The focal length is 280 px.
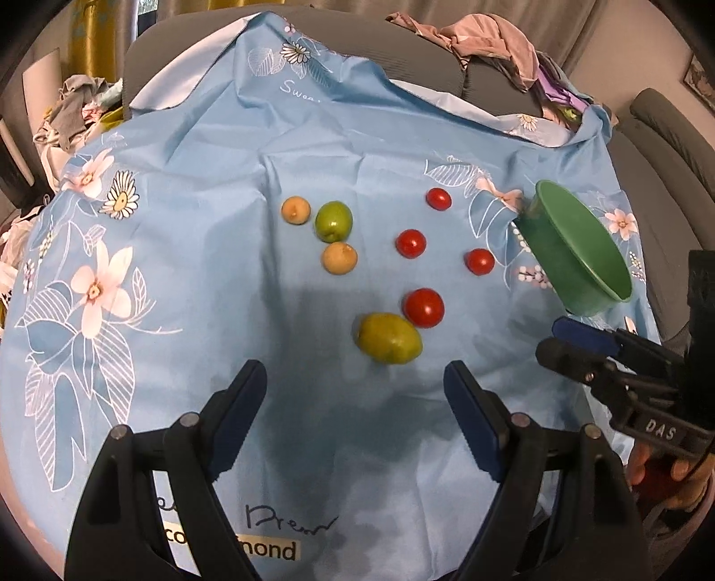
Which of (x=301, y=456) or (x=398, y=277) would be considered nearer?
(x=301, y=456)

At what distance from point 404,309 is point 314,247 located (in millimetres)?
93

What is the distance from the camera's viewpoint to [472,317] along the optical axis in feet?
0.766

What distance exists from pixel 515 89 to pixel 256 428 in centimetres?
85.0

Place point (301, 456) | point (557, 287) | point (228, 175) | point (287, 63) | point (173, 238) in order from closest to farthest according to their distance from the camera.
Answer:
point (301, 456), point (173, 238), point (228, 175), point (557, 287), point (287, 63)

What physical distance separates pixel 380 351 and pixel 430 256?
12.8cm

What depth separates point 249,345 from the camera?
16.7cm

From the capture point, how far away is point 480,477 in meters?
0.146

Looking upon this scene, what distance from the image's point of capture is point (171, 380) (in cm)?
14.4

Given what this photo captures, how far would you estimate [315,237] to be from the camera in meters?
0.239

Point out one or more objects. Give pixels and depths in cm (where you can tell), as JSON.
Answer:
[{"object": "green bowl", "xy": [577, 250]}, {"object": "yellow-green fruit", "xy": [390, 338], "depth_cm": 17.3}]

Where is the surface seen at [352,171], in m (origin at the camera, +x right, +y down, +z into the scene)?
(-0.006, -0.133, 0.281)

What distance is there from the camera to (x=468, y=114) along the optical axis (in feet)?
1.601

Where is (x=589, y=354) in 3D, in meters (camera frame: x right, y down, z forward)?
(0.128, 0.034, 0.109)

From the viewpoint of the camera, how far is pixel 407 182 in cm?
30.2

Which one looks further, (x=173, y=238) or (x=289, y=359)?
(x=173, y=238)

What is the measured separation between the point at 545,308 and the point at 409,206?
0.188m

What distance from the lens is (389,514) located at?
121 mm
